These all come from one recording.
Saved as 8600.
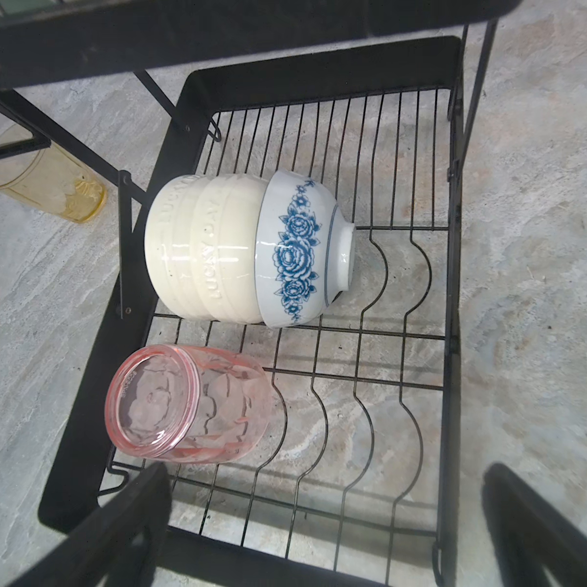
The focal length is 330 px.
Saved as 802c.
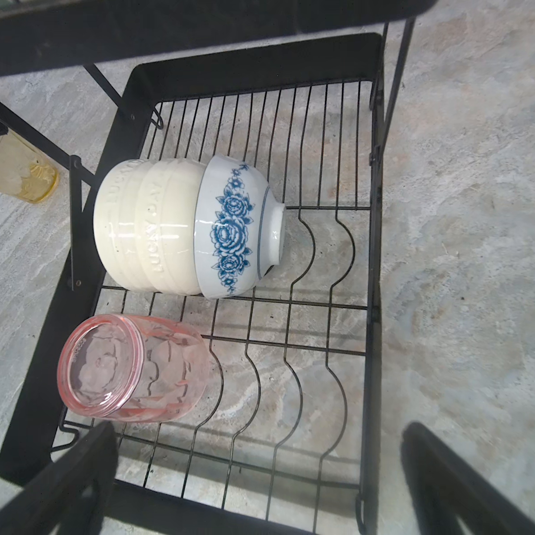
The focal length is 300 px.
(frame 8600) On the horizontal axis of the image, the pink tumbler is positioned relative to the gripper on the left.
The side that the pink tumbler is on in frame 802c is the left.
